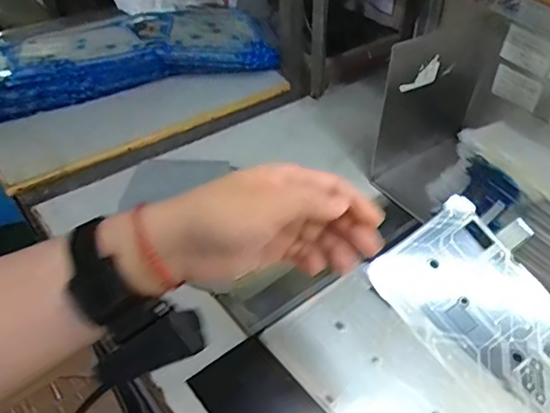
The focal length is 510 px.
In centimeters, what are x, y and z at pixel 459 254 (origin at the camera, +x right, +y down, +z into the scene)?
(17.8, 4.7, 48.1)

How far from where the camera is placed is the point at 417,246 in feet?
1.611

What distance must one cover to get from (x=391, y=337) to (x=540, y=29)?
299mm

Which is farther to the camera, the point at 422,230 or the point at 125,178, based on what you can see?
the point at 125,178

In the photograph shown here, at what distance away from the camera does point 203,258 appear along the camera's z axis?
34.3 centimetres

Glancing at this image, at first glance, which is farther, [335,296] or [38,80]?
[38,80]

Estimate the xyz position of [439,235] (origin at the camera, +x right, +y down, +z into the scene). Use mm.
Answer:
(161, 29, 490)

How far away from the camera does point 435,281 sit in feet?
1.554

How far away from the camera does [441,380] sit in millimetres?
416

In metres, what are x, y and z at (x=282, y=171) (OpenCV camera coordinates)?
(0.006, -0.024, 0.344)

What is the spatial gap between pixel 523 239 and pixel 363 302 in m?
0.164

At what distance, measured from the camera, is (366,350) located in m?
0.436

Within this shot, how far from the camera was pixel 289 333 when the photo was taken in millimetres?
450

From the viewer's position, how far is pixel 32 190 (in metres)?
0.589

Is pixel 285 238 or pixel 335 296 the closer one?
pixel 285 238

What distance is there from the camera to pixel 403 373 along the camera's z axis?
422 millimetres

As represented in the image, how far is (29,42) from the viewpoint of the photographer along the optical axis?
70.7 cm

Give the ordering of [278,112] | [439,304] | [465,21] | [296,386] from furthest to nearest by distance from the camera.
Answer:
[278,112], [465,21], [439,304], [296,386]

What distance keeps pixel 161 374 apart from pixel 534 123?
1.570ft

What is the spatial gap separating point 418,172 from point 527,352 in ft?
0.847

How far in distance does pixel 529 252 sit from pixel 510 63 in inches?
9.13

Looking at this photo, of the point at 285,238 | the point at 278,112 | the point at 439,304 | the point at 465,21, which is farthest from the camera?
the point at 278,112

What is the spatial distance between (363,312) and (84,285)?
0.240m
